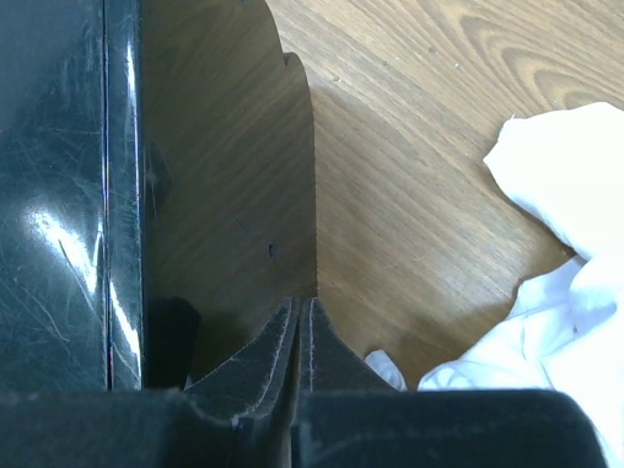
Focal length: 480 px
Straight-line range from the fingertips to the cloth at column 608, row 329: 13cm.
